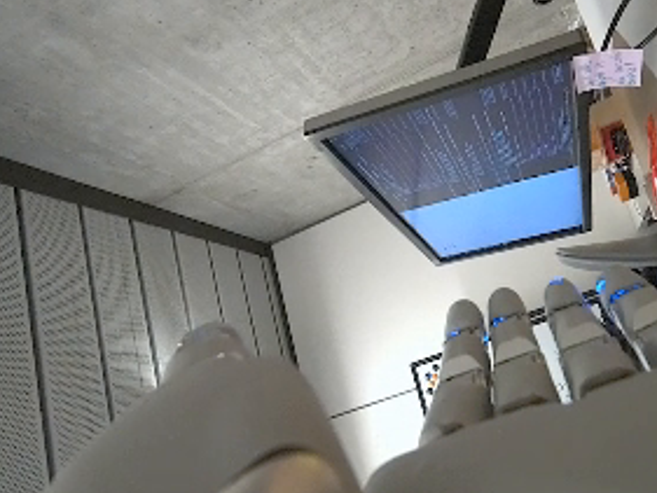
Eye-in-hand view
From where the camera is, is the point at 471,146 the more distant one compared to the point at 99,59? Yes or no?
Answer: No
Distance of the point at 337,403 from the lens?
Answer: 2.51 m
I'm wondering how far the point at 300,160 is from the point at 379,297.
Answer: 0.78 m
